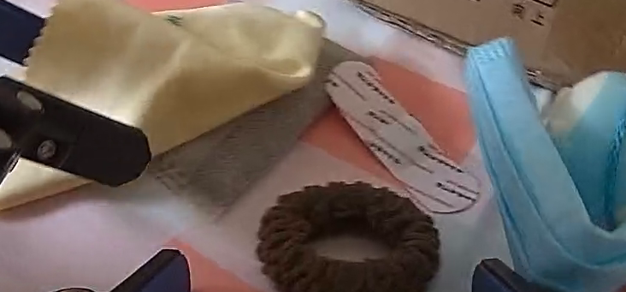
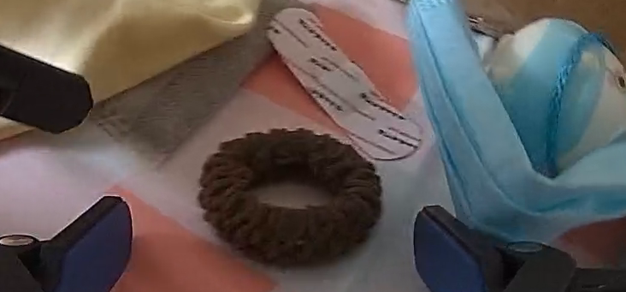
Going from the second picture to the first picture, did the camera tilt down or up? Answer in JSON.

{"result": "up"}

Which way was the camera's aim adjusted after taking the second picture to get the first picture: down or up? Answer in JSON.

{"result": "up"}

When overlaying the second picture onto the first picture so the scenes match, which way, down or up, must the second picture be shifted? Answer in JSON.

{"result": "down"}

